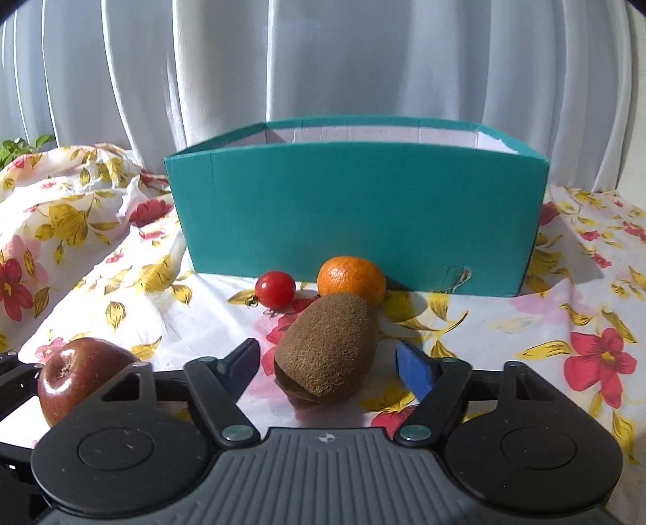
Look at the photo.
<question>Would pulling the box seen at (436, 201) to the left bring it closer to the centre of the photo?</question>
<answer>Yes</answer>
<question>If the tomato seen at (274, 290) and the red apple swapped places, which one would move leftward in the picture, the red apple or the tomato seen at (274, 290)?</question>
<answer>The tomato</answer>
<question>When the floral cloth seen at (95, 259) is dragged toward the photo's centre, which side of it leads, left or right?</question>
<answer>Right</answer>
<question>If the tomato seen at (274, 290) and the red apple swapped places, would the tomato seen at (274, 290) look bigger to the camera afterward?</question>
<answer>Yes</answer>
<question>A list sorted from nearest to farthest from the camera puts the kiwi before the tomato seen at (274, 290). Is that order correct or wrong?</question>
<answer>Correct</answer>
<question>Looking at a transparency of this image from the side where it reads correctly, is the floral cloth seen at (95, 259) to the left or right?</question>
<answer>Left</answer>
